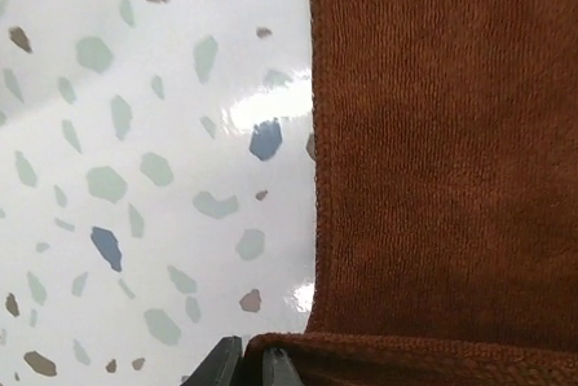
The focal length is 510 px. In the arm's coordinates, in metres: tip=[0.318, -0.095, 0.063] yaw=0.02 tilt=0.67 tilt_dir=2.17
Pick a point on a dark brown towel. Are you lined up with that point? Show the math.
Dark brown towel: pixel (498, 310)
Spot straight below the gripper: (308, 295)
Gap right in the image ≈ 0.067 m
Gap up in the image ≈ 0.005 m, ignoring height (the point only appears below the landing spot because of the viewpoint)
Image right, in the arm's axes = (cos(yaw), sin(yaw)) = (cos(0.02), sin(0.02)) = (1.000, 0.020)
Image up, in the arm's axes = (-sin(yaw), cos(yaw)) = (-0.020, 1.000)
Move = gap right × image right + gap up × image up = 0.067 × (1.000, 0.020) + 0.005 × (-0.020, 1.000) = (0.067, 0.006) m
New position = tip + move = (0.318, -0.095) + (0.067, 0.006) = (0.385, -0.089) m
Length of the move = √(0.067² + 0.006²) = 0.067 m
Lined up (within 0.02 m)? 0.067 ≥ 0.02, so no
